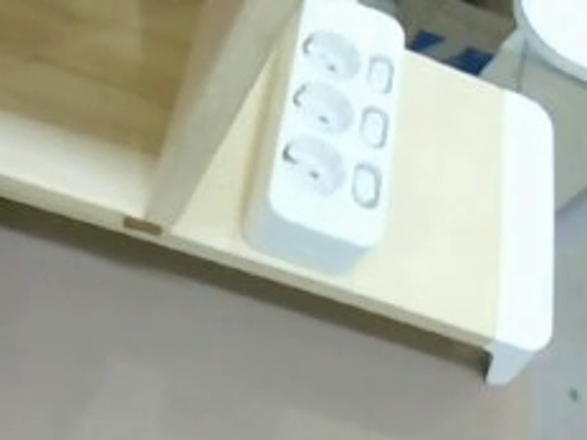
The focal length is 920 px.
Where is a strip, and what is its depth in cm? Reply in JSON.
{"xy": [332, 127], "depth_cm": 51.2}
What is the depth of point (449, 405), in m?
0.572
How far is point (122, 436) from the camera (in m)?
0.510
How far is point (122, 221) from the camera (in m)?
0.489
